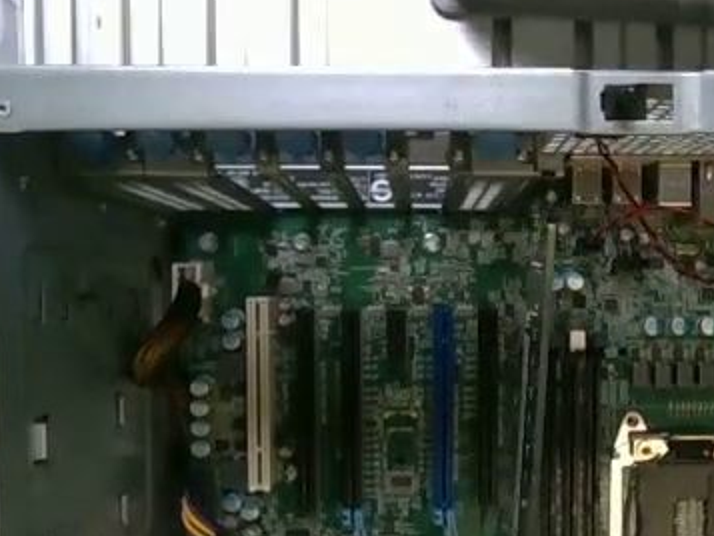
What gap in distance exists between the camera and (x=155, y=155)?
0.843 ft

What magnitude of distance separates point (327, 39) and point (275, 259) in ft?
0.364

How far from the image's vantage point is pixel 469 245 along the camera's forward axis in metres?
0.361

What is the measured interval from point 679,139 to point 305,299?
0.189m

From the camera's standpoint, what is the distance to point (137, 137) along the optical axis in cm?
25.0

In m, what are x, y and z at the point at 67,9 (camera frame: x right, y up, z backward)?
(-0.135, 0.121, -0.399)

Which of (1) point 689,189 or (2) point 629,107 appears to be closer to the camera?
(2) point 629,107

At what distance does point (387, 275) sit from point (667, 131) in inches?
6.91

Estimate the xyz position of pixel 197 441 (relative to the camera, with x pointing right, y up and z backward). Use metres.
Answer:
(-0.071, -0.078, -0.358)

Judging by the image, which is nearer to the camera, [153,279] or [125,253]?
[125,253]

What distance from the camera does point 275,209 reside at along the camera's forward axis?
0.357 m

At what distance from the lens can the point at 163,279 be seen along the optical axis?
1.198 feet

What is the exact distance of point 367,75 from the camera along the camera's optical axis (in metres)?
0.213

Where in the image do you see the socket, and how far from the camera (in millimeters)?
(689,519), 346 millimeters

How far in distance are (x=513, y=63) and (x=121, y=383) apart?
0.756 ft

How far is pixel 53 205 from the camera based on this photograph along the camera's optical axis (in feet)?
0.846

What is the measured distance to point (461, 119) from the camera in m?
0.211

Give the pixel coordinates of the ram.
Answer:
(535, 421)

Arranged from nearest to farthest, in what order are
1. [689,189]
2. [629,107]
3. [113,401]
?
[629,107] → [113,401] → [689,189]
